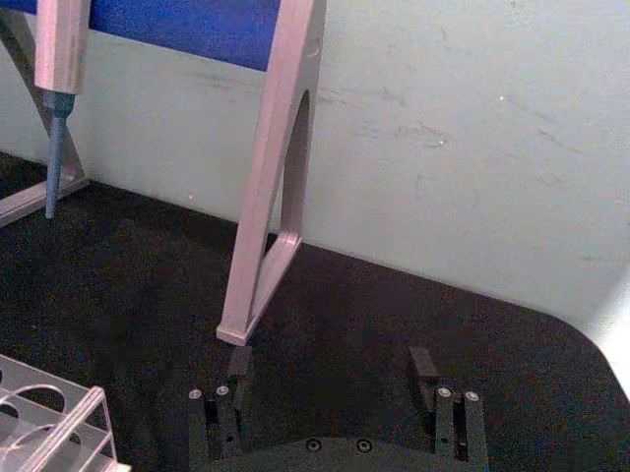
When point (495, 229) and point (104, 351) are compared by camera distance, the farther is point (495, 229).
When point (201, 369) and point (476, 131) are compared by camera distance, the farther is point (476, 131).
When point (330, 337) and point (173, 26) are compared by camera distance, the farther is point (330, 337).
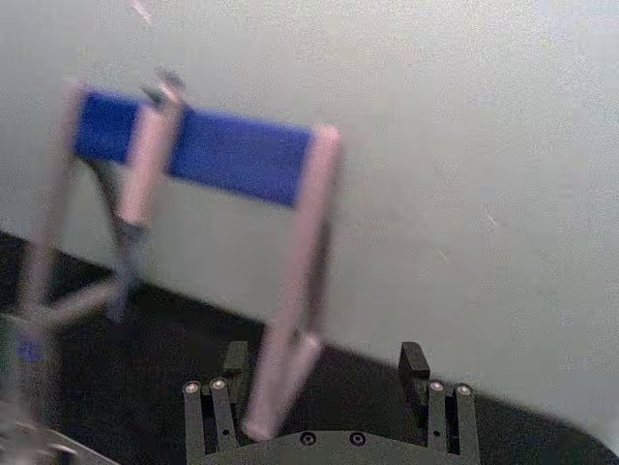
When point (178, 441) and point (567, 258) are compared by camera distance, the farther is point (567, 258).
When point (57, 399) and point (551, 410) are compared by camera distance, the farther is point (551, 410).
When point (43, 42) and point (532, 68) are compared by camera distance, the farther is point (43, 42).
